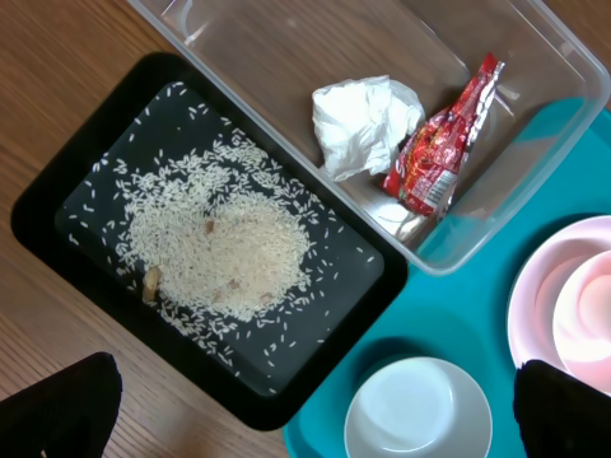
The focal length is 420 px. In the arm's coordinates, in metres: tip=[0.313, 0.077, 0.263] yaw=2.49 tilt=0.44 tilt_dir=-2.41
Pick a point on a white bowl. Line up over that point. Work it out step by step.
White bowl: at (419, 410)
Where the gripper would land: (290, 261)
Offset right in the image ~ 0.116 m
Offset up in the image ~ -0.134 m
Image right, in the arm's axes = (cos(yaw), sin(yaw)) = (cos(2.49), sin(2.49)) = (-0.795, 0.606)
Image up, in the arm's axes = (-sin(yaw), cos(yaw)) = (-0.606, -0.795)
Move = offset right * image right + offset up * image up = 0.116 * (-0.795, 0.606) + (-0.134) * (-0.606, -0.795) = (-0.011, 0.177) m
Target = tip + move = (0.313, 0.077) + (-0.011, 0.177) = (0.302, 0.254) m
Distance to move = sqrt((-0.011)**2 + 0.177**2) = 0.177 m
Lined up before the move (within 0.02 m)? 0.177 >= 0.02, so no
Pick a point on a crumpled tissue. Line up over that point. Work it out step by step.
Crumpled tissue: at (359, 121)
Where the gripper would land: (290, 261)
Offset right in the image ~ 0.050 m
Offset up in the image ~ 0.112 m
Image right, in the arm's axes = (cos(yaw), sin(yaw)) = (cos(2.49), sin(2.49)) = (-0.795, 0.606)
Image up, in the arm's axes = (-sin(yaw), cos(yaw)) = (-0.606, -0.795)
Move = offset right * image right + offset up * image up = 0.050 * (-0.795, 0.606) + 0.112 * (-0.606, -0.795) = (-0.108, -0.059) m
Target = tip + move = (0.313, 0.077) + (-0.108, -0.059) = (0.205, 0.018) m
Distance to move = sqrt((-0.108)**2 + (-0.059)**2) = 0.123 m
Lined up before the move (within 0.02 m)? 0.123 >= 0.02, so no
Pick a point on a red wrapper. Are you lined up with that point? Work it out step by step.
Red wrapper: at (446, 141)
Where the gripper would land: (290, 261)
Offset right in the image ~ 0.125 m
Offset up in the image ~ 0.102 m
Image right, in the arm's axes = (cos(yaw), sin(yaw)) = (cos(2.49), sin(2.49)) = (-0.795, 0.606)
Image up, in the arm's axes = (-sin(yaw), cos(yaw)) = (-0.606, -0.795)
Move = offset right * image right + offset up * image up = 0.125 * (-0.795, 0.606) + 0.102 * (-0.606, -0.795) = (-0.161, -0.005) m
Target = tip + move = (0.313, 0.077) + (-0.161, -0.005) = (0.152, 0.072) m
Distance to move = sqrt((-0.161)**2 + (-0.005)**2) = 0.161 m
Lined up (within 0.02 m)? 0.161 >= 0.02, so no
